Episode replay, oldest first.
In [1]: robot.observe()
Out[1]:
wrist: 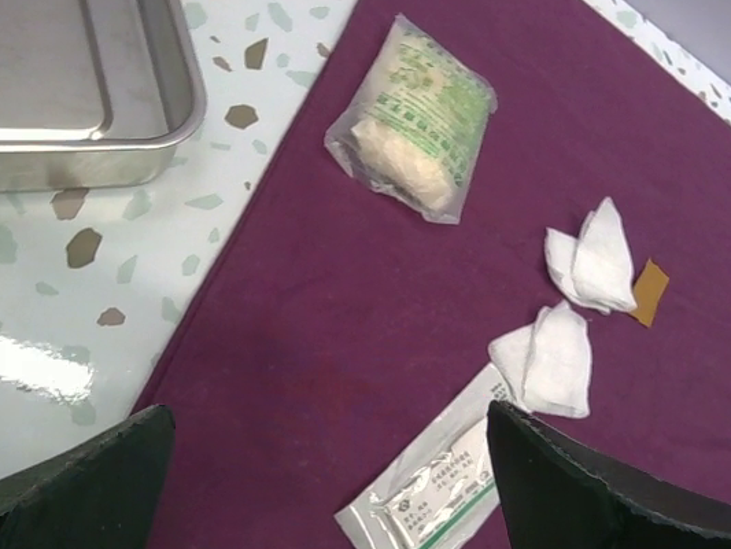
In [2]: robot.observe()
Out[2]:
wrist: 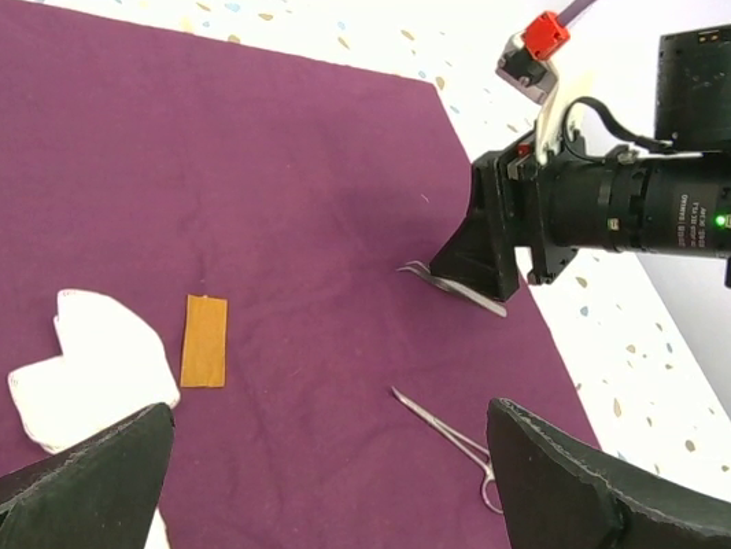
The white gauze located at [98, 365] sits 270 mm from the camera.
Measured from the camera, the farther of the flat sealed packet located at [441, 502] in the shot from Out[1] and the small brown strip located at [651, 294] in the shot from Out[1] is the small brown strip.
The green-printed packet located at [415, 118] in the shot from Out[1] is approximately 84 mm in width.
